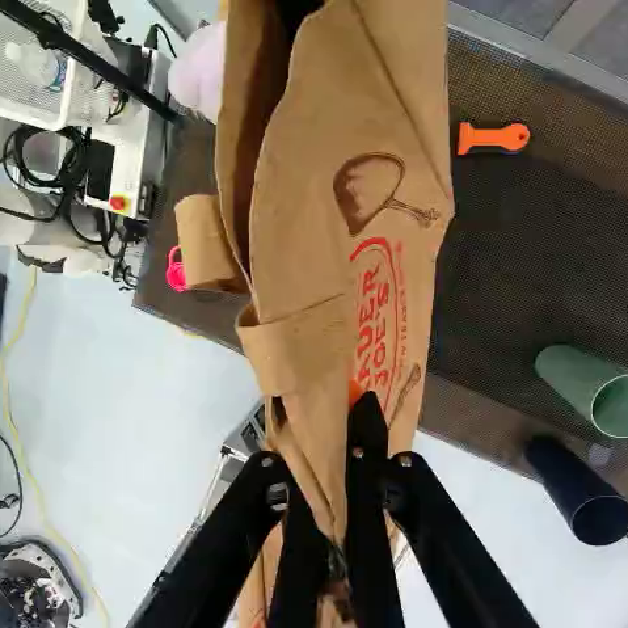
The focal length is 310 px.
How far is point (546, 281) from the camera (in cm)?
53.1
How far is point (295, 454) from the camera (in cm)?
12.1
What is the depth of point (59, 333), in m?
1.388
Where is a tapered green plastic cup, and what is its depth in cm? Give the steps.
Location: (620, 400)
Opposite edges: (583, 415), (610, 361)
Size in pixels = √((610 - 583)² + (415 - 361)²) = 60 px
True size ≈ 8.3 cm
Distance = focal length × true size / size in pixels = 310 × 8.3 / 60 = 42.9 cm
